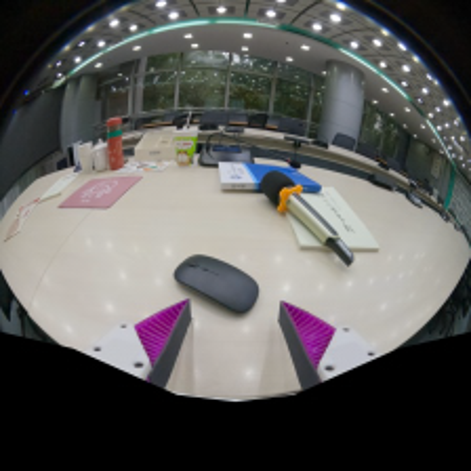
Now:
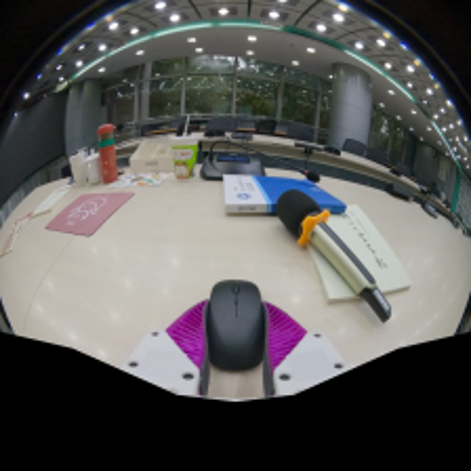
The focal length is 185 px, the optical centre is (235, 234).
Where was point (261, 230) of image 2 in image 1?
[249, 202]
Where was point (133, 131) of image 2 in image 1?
[127, 124]
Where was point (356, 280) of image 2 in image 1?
[321, 232]
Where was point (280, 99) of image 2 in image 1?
[273, 94]
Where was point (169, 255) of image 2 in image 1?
[178, 217]
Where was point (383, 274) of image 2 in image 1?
[350, 235]
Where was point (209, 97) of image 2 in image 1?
[202, 91]
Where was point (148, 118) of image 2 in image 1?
[141, 112]
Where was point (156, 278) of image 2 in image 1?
[170, 231]
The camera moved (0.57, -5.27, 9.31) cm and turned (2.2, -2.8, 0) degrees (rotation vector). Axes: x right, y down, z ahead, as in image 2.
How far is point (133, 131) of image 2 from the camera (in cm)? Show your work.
In image 1: (127, 124)
Lens distortion: too large to triangulate
Estimated depth ≈ 402.4 cm
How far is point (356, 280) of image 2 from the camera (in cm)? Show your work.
In image 1: (321, 232)
Lens distortion: too large to triangulate
Estimated depth ≈ 20.0 cm
